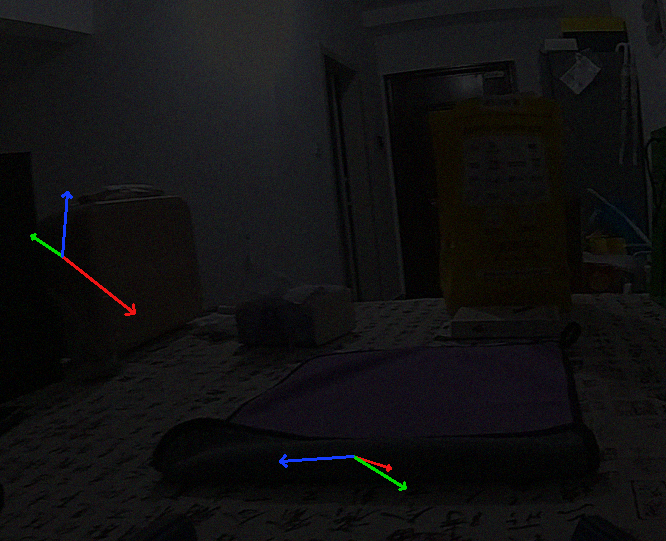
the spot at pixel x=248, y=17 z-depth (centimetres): 325.1
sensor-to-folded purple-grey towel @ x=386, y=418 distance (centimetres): 44.5
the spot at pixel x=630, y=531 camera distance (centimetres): 24.2
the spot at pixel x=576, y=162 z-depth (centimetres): 314.6
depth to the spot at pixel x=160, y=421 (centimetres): 51.9
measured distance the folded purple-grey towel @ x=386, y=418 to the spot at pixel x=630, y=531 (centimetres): 23.1
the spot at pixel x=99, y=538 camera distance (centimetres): 30.9
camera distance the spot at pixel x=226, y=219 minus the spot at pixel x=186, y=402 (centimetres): 282.5
